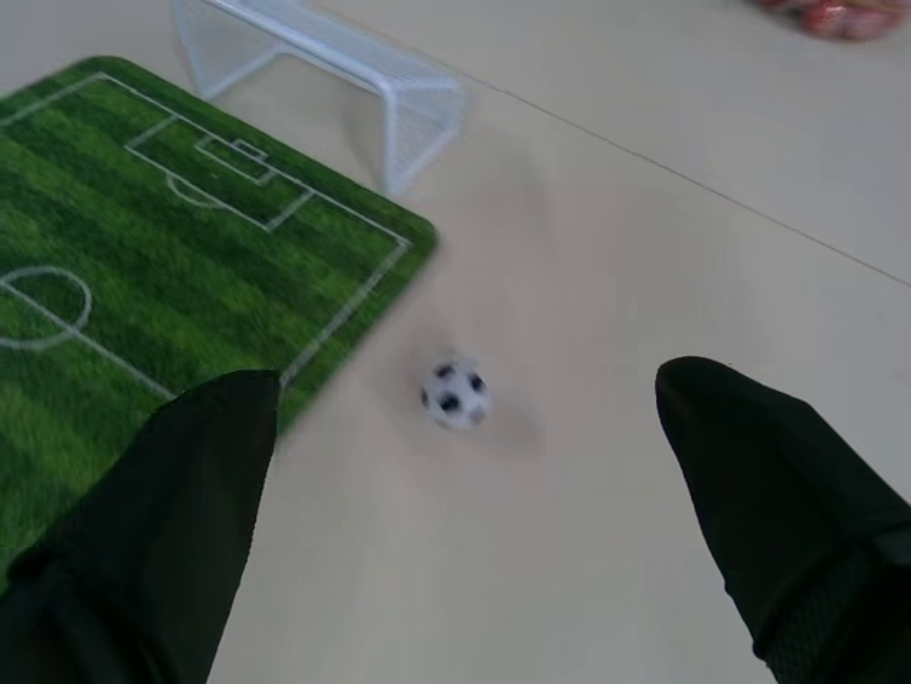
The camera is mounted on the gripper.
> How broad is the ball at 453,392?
2.1 cm
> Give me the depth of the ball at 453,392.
18.5 cm
